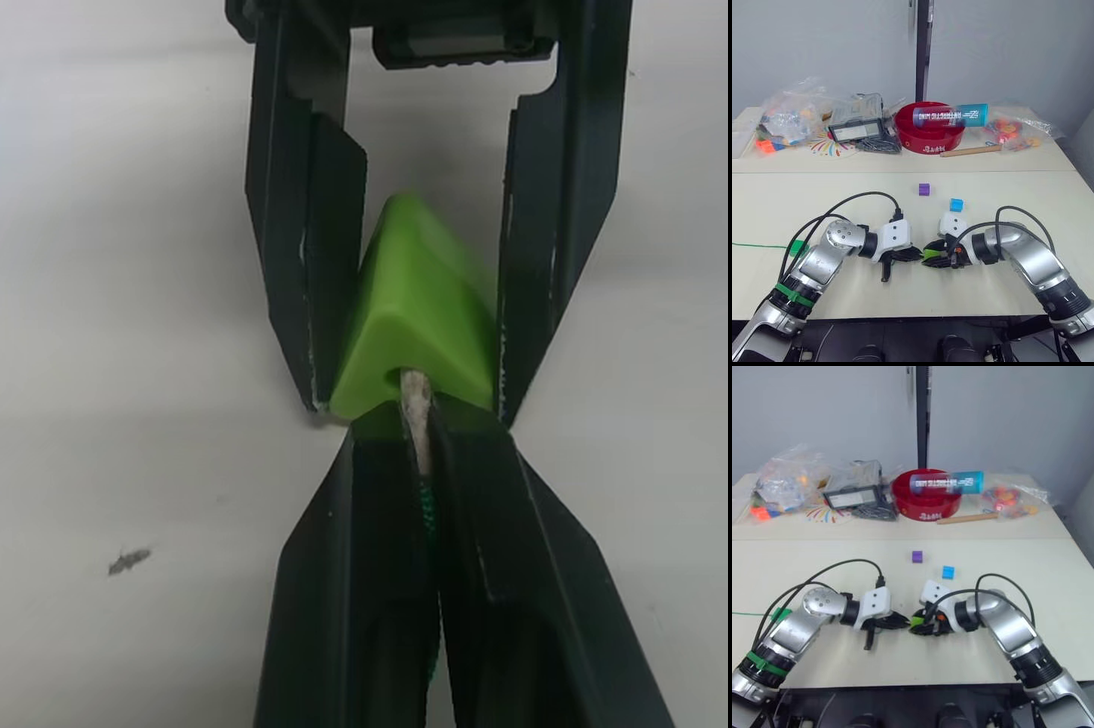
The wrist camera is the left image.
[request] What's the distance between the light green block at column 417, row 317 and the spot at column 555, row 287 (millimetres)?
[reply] 22 mm
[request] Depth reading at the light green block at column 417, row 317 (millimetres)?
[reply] 94 mm
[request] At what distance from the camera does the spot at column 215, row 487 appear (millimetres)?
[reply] 108 mm
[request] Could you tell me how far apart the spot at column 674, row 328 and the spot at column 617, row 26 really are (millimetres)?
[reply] 57 mm
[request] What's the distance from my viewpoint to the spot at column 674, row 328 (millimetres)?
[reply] 117 mm
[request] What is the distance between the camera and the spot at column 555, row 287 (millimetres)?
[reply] 92 mm
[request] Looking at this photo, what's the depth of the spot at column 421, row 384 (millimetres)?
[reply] 98 mm
